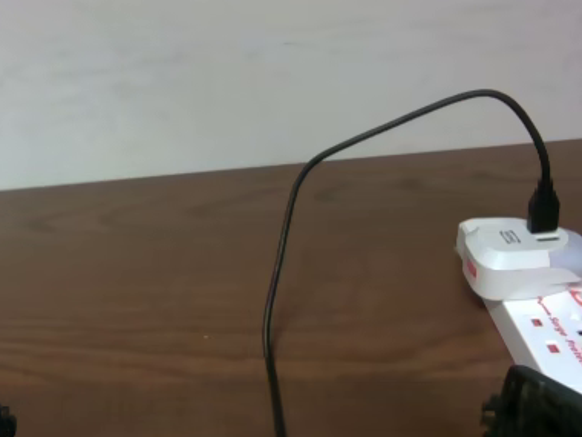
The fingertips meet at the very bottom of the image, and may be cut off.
tool tip to the black plug (cm) = 29.5
the white adapter near (x=568, y=338) observed depth (cm) = 28.1
the white adapter near (x=568, y=338) side relative to gripper (left/right) = right
